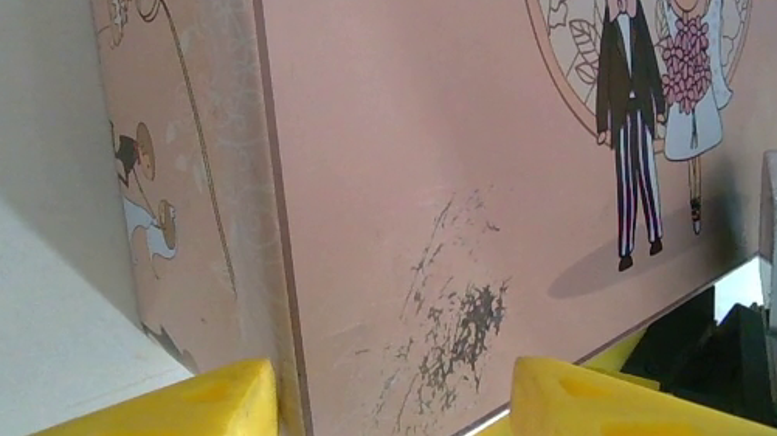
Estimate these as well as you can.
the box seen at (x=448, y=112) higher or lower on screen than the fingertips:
higher
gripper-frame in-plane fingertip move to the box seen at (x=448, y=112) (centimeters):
right: 1.0, up: 3.3
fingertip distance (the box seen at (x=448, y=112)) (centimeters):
4.7
